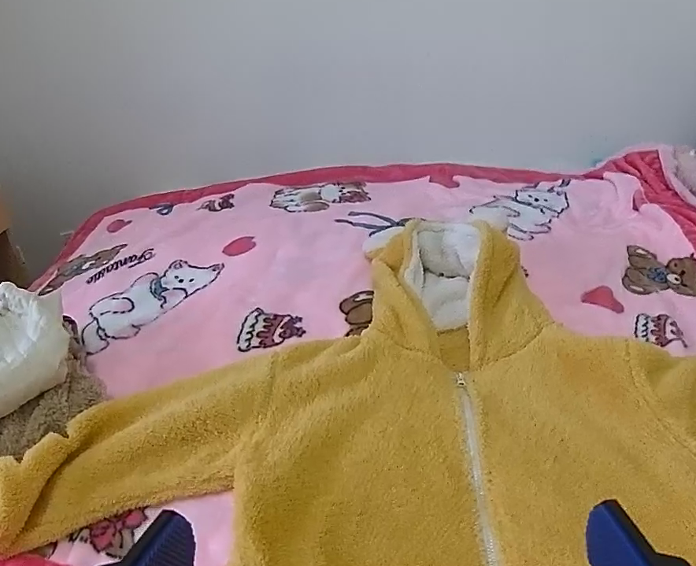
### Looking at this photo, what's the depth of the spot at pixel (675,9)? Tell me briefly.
The spot at pixel (675,9) has a depth from the camera of 108.6 cm.

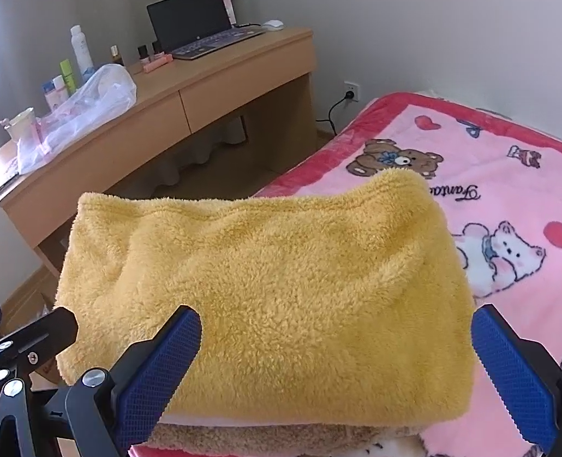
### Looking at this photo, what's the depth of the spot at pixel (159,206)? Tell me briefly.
The spot at pixel (159,206) has a depth from the camera of 41.3 cm.

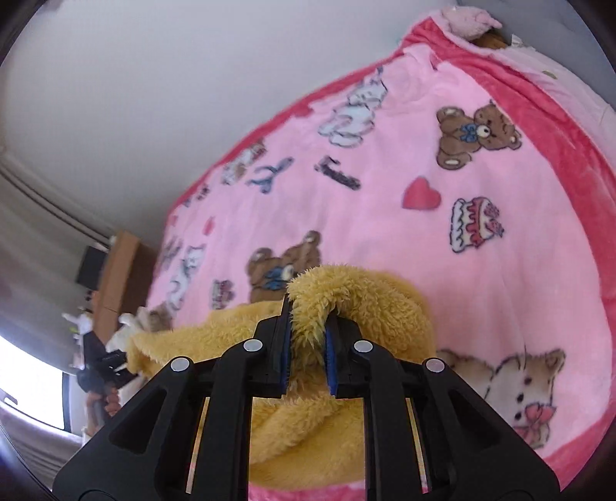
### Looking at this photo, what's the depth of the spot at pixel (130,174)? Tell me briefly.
The spot at pixel (130,174) has a depth from the camera of 128.2 cm.

